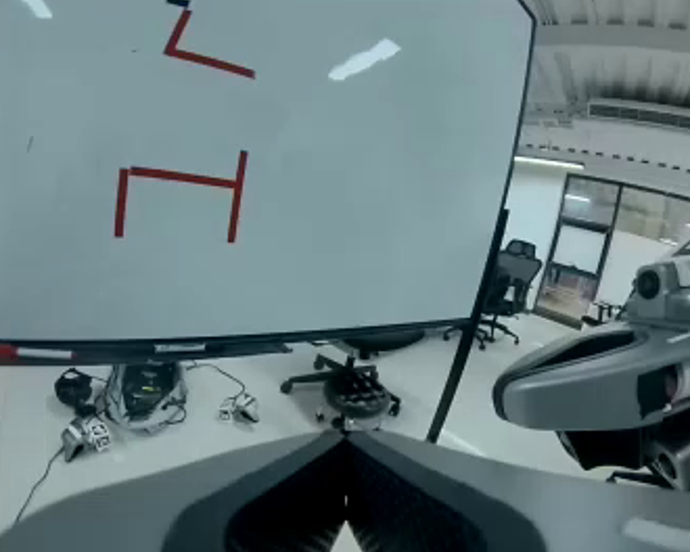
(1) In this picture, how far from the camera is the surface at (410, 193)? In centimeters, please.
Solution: Around 58.3 cm
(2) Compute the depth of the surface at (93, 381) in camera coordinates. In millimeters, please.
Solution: Around 1365 mm
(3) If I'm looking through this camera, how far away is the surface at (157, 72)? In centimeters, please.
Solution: Around 30.0 cm
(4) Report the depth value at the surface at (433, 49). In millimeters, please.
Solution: Around 514 mm
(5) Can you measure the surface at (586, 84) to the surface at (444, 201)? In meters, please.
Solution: Around 3.497 m
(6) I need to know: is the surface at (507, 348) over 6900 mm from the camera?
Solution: No
